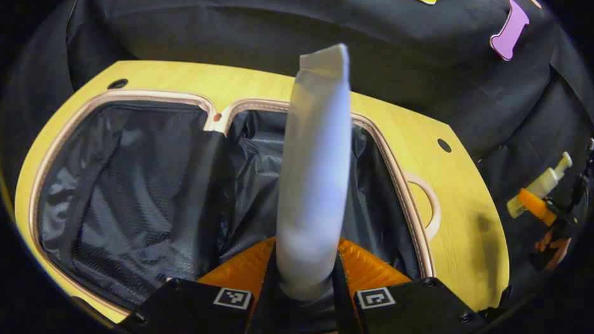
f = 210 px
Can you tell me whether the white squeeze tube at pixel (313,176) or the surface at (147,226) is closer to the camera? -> the white squeeze tube at pixel (313,176)
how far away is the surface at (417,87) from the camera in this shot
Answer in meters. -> 0.415 m
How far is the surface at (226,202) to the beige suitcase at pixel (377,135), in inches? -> 8.8 in
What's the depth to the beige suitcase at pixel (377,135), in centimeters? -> 27.2 cm
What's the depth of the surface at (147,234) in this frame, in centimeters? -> 12.6 cm
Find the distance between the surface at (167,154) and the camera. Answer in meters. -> 0.183 m
